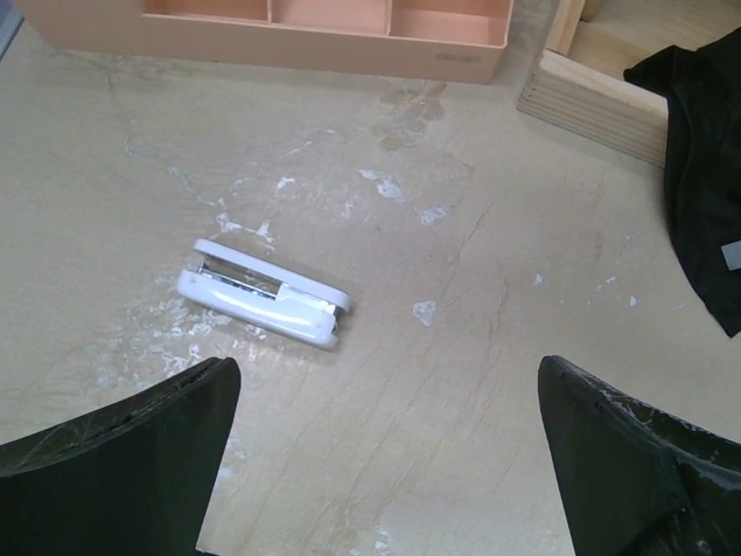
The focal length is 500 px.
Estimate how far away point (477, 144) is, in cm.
37.5
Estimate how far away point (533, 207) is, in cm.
36.8
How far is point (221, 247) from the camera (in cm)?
31.1
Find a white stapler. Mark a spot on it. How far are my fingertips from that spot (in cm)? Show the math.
Where the fingertips would meet: pixel (386, 370), depth ≈ 14.8 cm
White stapler: pixel (238, 285), depth ≈ 30.7 cm
Forward = object depth - fingertip depth = 30.7 - 14.8 = 15.9 cm
Right of the fingertips ≈ -9.9 cm
Down from the fingertips ≈ -2.5 cm
Straight-line distance = sqrt(forward^2 + right^2 + down^2) = sqrt(15.9^2 + (-9.9)^2 + (-2.5)^2) = 18.9 cm
